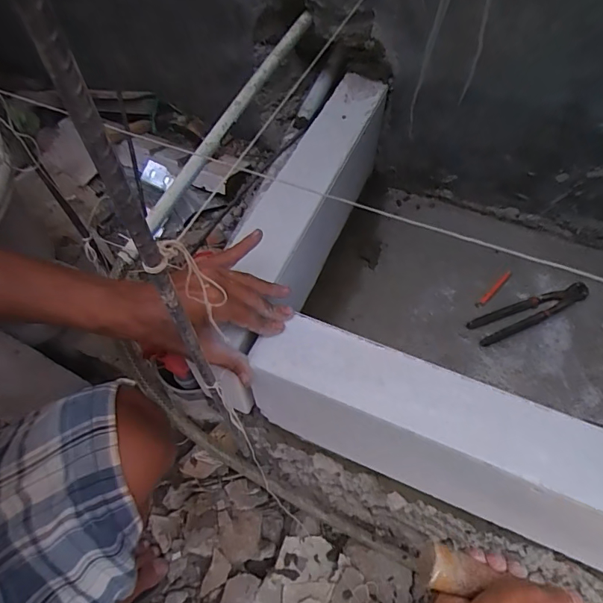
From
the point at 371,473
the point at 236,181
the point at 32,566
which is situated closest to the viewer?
the point at 32,566

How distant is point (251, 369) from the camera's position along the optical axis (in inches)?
17.36

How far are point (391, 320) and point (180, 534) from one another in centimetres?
49.5

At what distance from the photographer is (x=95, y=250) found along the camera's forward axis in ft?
1.79

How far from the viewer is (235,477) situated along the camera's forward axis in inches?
29.43

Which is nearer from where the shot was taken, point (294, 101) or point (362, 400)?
point (362, 400)

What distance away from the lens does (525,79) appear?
0.61 meters

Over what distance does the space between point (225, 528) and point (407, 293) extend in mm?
491

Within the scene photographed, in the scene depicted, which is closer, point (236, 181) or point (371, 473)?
point (371, 473)

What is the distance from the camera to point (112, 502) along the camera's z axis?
0.36 metres

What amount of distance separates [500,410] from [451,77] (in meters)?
0.52

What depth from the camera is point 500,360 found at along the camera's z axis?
0.68 m

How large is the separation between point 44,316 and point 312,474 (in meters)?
0.49

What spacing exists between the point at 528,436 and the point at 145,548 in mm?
603

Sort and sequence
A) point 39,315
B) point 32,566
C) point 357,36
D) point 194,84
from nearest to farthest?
1. point 32,566
2. point 39,315
3. point 357,36
4. point 194,84

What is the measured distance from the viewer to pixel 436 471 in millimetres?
477

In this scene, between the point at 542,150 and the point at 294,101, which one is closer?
the point at 542,150

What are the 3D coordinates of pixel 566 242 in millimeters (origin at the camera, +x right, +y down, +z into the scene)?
(495, -110, 805)

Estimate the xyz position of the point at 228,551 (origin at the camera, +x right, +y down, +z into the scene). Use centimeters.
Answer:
(-11.6, 39.7, 68.4)

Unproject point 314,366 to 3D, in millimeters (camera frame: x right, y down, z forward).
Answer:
(13, 66, 439)

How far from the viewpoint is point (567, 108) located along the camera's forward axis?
0.62m

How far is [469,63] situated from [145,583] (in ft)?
3.02

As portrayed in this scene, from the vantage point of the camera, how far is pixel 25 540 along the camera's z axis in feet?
1.15
